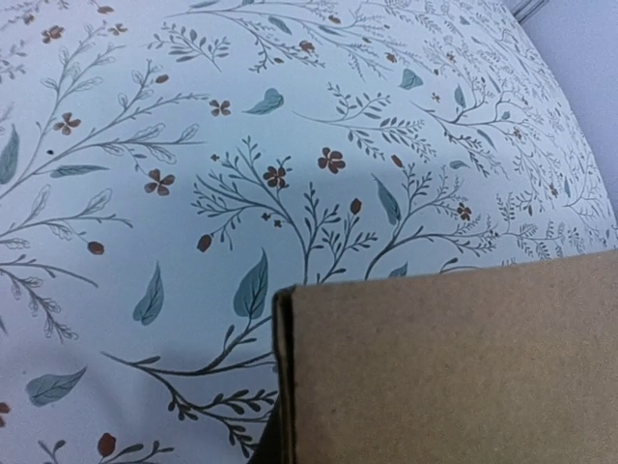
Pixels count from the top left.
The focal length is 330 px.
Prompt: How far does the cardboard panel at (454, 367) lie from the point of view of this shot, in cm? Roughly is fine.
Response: Somewhere near 5 cm.

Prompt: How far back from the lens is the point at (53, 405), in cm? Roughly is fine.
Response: I'd say 9 cm.

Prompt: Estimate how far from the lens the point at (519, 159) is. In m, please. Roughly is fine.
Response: Its depth is about 0.27 m.

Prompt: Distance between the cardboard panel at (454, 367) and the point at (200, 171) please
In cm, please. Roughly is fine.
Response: Roughly 14 cm.

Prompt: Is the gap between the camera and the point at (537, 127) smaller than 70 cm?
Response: Yes.

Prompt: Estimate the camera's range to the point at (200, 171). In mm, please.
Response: It's about 152 mm away.

